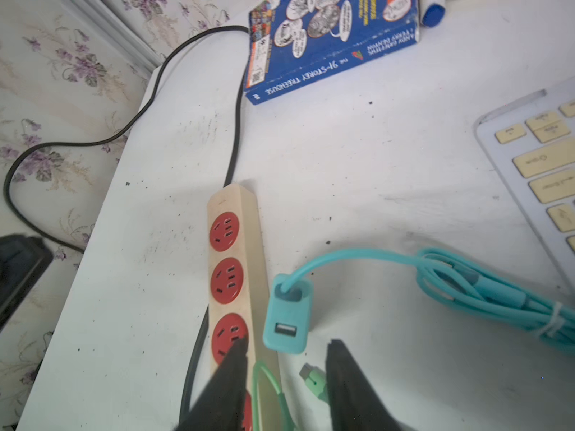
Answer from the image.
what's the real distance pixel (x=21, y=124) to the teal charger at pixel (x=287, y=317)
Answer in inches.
approx. 23.4 inches
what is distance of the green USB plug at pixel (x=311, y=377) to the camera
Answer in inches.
approx. 6.8 inches
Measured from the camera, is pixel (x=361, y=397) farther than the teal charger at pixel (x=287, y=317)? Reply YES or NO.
NO
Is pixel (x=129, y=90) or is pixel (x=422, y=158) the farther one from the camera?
pixel (x=129, y=90)
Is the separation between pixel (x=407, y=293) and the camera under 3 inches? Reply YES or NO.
NO
